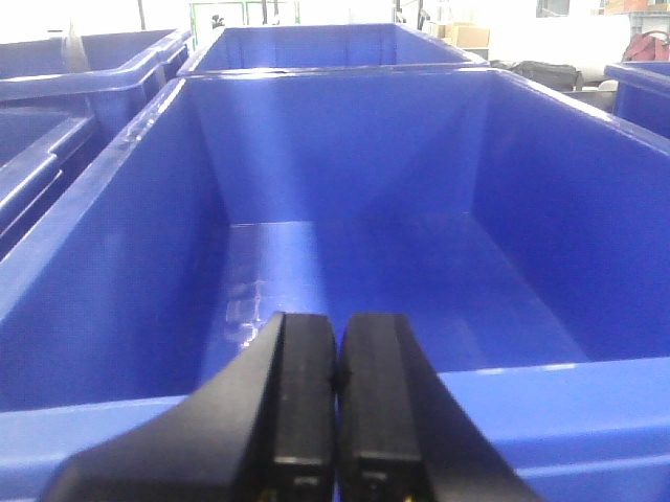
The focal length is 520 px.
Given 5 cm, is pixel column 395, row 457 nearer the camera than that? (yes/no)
no
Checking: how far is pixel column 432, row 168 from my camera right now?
58.7 cm
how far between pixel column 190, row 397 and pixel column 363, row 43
88.0 cm
